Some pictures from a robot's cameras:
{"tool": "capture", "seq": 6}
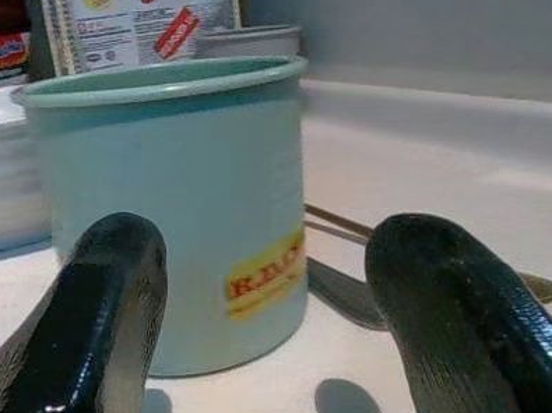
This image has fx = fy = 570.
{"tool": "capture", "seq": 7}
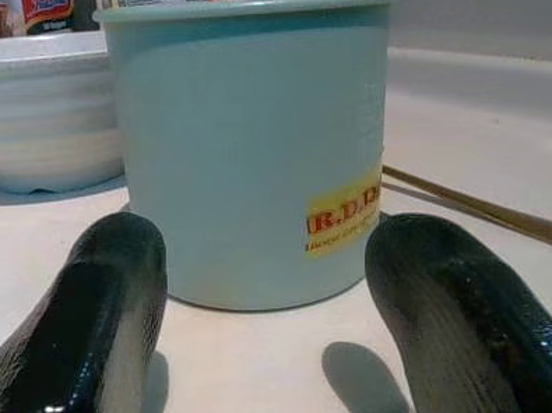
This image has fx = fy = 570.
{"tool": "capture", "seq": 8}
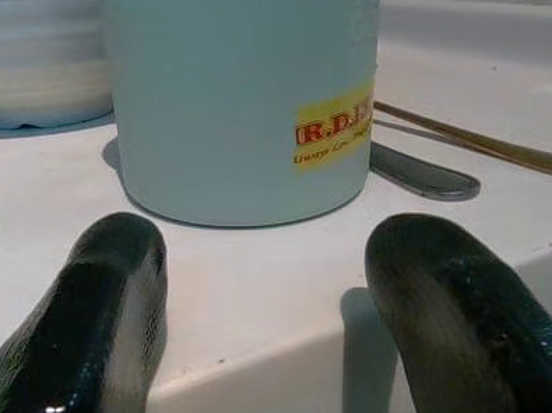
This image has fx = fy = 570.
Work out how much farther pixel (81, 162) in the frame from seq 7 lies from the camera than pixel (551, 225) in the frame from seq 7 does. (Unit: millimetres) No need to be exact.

45 mm.

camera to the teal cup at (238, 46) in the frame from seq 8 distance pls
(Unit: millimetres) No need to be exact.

136 mm.

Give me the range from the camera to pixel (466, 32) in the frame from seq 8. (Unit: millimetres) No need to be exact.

374 mm.

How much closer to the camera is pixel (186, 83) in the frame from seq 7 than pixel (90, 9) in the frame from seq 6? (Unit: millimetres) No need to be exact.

289 mm.

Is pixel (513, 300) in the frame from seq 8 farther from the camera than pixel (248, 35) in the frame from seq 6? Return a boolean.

False

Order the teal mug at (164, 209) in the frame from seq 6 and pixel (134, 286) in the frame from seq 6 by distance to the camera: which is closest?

Pixel (134, 286) in the frame from seq 6.

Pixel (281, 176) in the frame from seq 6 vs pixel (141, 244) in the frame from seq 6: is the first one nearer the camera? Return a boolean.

False

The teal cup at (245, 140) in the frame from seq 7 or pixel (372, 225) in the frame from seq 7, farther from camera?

Pixel (372, 225) in the frame from seq 7.

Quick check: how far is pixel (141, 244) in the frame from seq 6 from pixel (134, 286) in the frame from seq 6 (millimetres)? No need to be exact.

14 mm.

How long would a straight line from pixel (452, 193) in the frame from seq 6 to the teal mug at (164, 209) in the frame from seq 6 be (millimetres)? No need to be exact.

197 mm.

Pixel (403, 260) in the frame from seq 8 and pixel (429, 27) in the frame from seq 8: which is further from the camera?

Pixel (429, 27) in the frame from seq 8.

